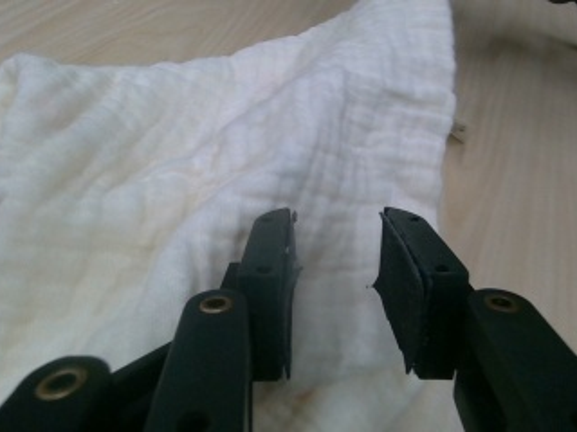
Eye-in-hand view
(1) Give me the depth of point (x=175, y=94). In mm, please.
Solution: It's about 167 mm away.
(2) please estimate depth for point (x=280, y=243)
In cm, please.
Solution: 8.3 cm.
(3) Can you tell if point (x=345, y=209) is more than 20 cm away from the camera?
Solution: no
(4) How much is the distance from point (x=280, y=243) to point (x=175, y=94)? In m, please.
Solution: Best guess: 0.111 m.
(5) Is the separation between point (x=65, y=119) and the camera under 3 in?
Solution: no
